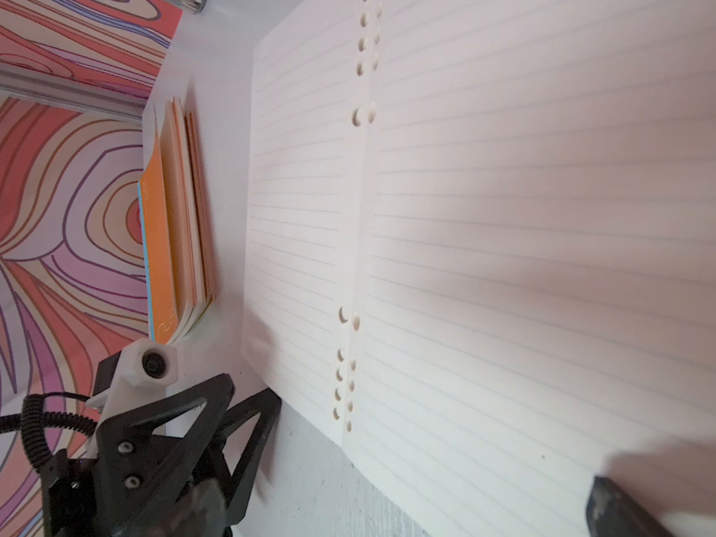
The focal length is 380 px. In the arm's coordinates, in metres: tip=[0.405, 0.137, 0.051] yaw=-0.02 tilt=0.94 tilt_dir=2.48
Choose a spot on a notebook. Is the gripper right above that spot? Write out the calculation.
Notebook: pixel (571, 151)
Where the gripper would land: (500, 461)
Offset right in the image ≈ 0.026 m
Offset up in the image ≈ 0.085 m
Image right, in the arm's axes = (cos(yaw), sin(yaw)) = (cos(-0.02), sin(-0.02)) = (1.000, -0.020)
Image up, in the arm's axes = (-sin(yaw), cos(yaw)) = (0.020, 1.000)
Move = offset right * image right + offset up * image up = 0.026 * (1.000, -0.020) + 0.085 * (0.020, 1.000) = (0.028, 0.084) m
Target = tip + move = (0.405, 0.137) + (0.028, 0.084) = (0.433, 0.221) m
Length of the move = sqrt(0.028^2 + 0.084^2) = 0.089 m
Lined up (within 0.02 m)? 0.089 >= 0.02, so no
